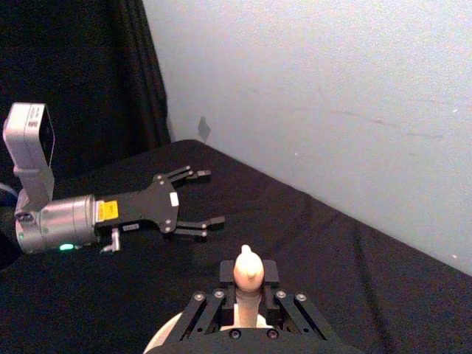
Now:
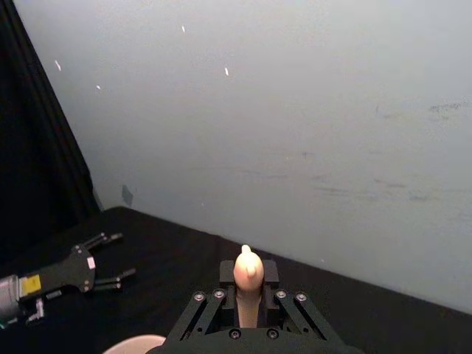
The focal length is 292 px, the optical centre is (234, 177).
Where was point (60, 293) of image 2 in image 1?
[137, 226]
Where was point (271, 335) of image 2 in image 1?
on the gripper
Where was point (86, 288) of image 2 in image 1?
[167, 229]
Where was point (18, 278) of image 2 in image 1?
[95, 200]
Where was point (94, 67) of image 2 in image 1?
out of view
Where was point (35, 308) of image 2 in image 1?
[110, 238]
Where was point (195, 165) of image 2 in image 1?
[301, 104]
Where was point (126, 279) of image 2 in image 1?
[212, 227]
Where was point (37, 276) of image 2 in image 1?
[115, 202]
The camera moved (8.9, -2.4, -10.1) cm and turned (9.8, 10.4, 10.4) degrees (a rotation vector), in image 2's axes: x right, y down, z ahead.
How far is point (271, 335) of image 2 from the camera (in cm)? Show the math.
In image 1: it moves with the camera, so can't triangulate
Estimated depth ≈ 9.8 cm
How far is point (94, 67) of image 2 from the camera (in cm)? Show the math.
In image 1: out of view, so can't triangulate
Estimated depth ≈ 71.1 cm
